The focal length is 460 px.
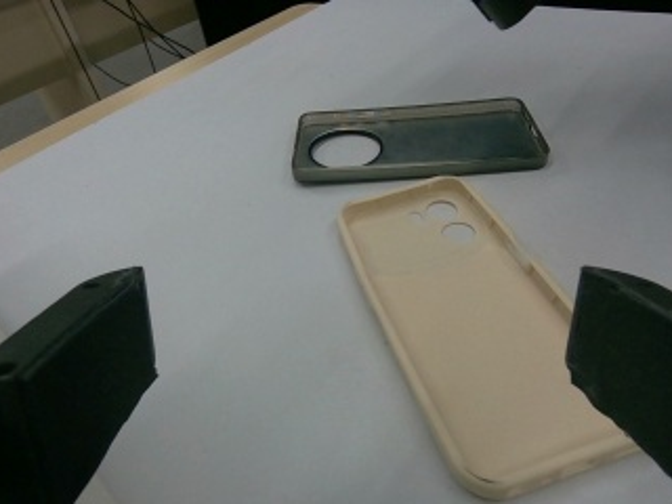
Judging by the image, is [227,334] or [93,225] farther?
[93,225]

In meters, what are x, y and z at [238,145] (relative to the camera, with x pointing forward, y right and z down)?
(0.354, -0.076, -0.083)

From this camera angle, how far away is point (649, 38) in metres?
0.40

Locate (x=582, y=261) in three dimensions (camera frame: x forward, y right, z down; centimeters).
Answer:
(23.3, 12.5, 0.5)

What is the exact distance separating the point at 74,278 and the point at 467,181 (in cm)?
24.6

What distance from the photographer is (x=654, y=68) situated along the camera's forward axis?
36.6 cm

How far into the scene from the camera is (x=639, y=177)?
27.6 cm

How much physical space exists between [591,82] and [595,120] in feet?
0.19

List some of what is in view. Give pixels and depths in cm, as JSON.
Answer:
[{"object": "grey phone case", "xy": [425, 141], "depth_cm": 32.4}, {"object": "beige phone case", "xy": [475, 358], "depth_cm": 19.8}]

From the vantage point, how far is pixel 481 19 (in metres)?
0.48

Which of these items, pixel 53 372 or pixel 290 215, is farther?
pixel 290 215

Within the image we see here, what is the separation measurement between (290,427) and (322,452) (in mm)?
17

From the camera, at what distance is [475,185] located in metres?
0.29

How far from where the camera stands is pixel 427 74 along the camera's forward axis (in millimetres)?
406

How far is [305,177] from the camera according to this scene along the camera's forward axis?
304 millimetres

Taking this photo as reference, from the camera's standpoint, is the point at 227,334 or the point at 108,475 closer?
the point at 108,475

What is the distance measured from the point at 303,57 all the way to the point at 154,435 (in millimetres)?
398

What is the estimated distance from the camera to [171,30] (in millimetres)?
1660
